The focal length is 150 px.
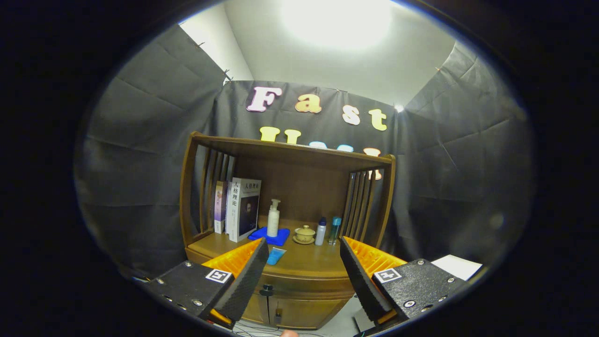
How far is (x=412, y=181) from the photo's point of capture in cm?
94.7

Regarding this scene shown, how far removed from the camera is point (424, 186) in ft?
2.697

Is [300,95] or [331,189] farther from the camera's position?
[300,95]

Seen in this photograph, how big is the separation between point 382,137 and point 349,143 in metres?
0.366

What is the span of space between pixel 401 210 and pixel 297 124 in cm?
113.6

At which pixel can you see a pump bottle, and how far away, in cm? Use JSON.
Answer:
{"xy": [273, 218], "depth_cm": 55.8}

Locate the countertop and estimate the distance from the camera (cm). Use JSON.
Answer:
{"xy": [310, 262], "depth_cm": 40.1}

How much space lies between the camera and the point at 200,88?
2.678 ft

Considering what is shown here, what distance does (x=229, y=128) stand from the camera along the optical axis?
42.49 inches

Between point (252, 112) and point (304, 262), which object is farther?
point (252, 112)

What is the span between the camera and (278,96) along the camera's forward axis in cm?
121.7

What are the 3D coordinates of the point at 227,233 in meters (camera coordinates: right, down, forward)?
(-0.293, 0.258, 0.495)

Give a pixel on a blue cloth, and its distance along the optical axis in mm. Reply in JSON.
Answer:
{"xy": [277, 240], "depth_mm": 515}

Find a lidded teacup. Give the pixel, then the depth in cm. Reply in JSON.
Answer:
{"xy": [304, 233], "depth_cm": 53.4}

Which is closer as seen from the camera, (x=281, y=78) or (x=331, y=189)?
(x=331, y=189)

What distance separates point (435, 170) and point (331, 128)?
2.989ft

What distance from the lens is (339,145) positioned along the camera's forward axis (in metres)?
1.206

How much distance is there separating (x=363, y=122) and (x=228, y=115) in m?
1.187

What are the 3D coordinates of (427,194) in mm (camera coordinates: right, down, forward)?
(834, 150, 777)

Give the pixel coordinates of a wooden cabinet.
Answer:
(299, 314)

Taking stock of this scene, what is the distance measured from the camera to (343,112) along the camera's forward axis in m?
1.260

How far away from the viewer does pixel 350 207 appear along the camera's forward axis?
588 millimetres
